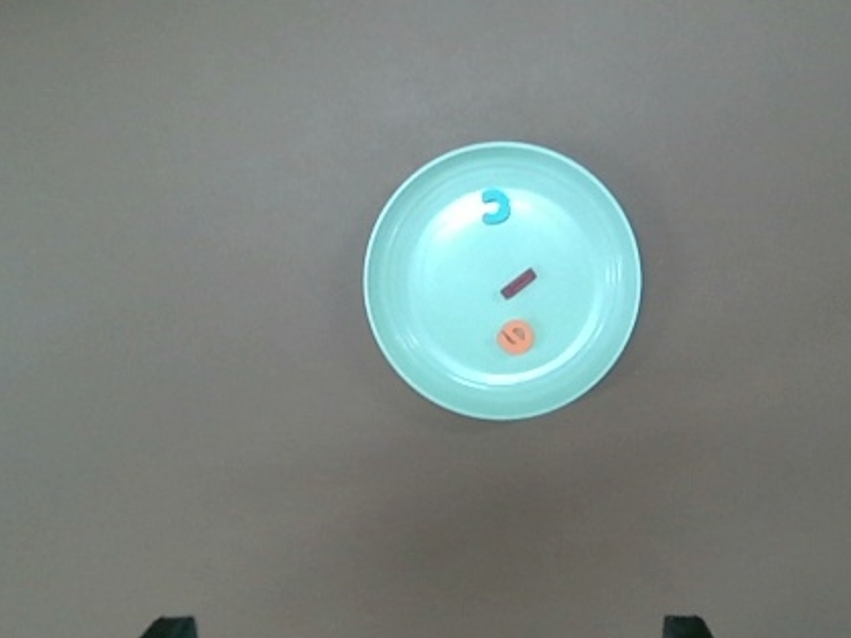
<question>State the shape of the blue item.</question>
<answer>A curved C shape.</answer>
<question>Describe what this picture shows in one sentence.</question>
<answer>A light teal plate sits on a plain grey-brown surface, holding a blue curved piece, a dark red bar and an orange round piece, with two dark gripper tips at the bottom edge of the view.</answer>
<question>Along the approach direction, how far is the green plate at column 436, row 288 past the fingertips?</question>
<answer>roughly 41.9 centimetres</answer>
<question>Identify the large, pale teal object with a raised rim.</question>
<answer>It is a round plate.</answer>
